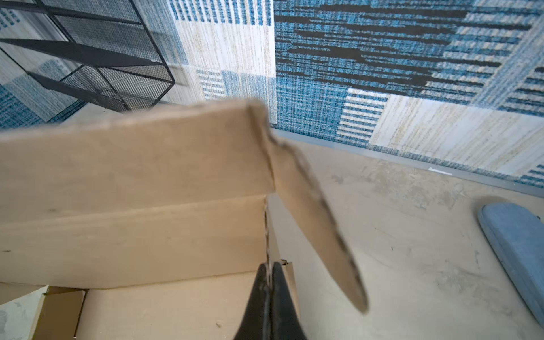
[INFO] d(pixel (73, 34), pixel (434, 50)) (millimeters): 785
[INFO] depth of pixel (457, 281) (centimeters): 26
